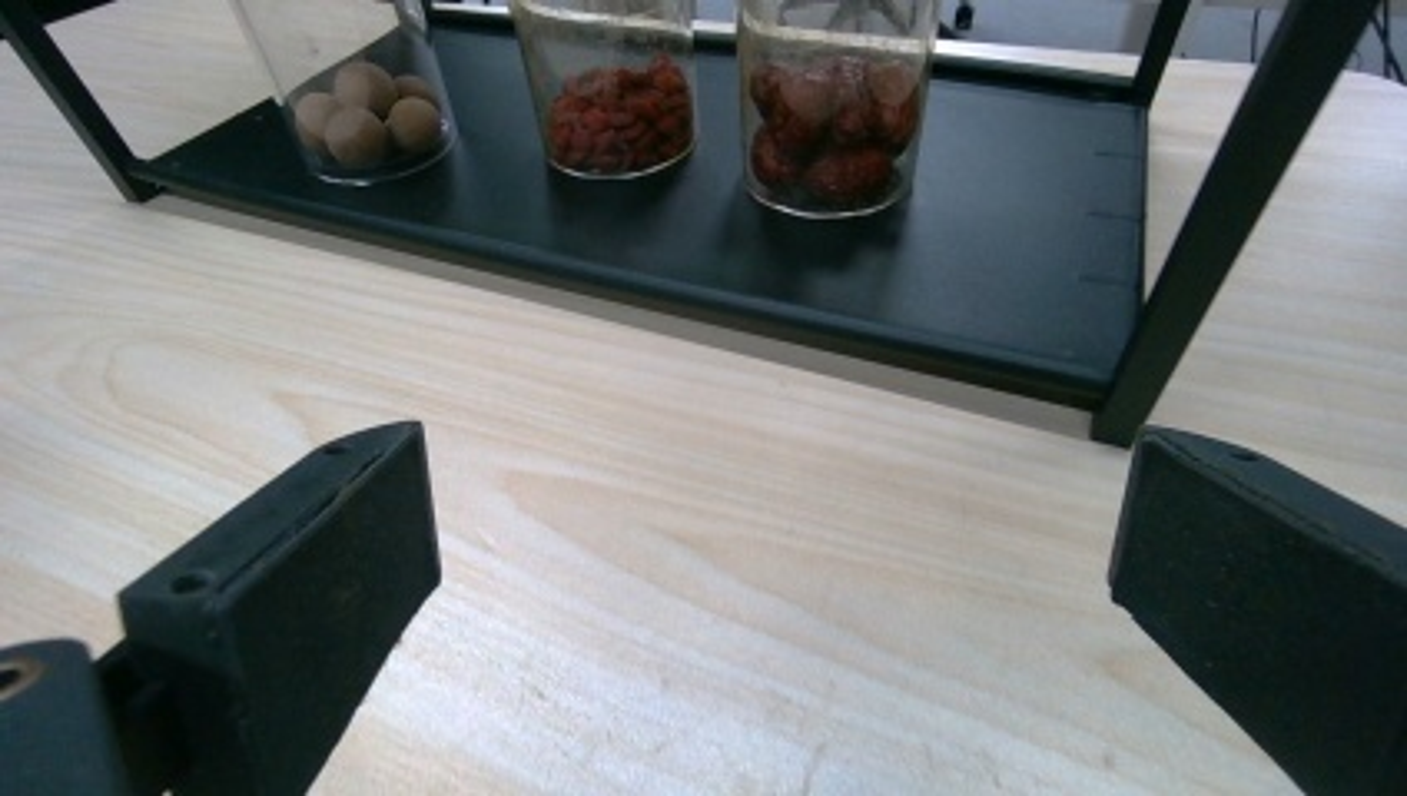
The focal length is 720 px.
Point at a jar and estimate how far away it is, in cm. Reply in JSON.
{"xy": [343, 51], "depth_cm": 25.7}
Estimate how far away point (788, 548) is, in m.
0.17
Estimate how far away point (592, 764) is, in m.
0.14
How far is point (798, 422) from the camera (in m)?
0.20
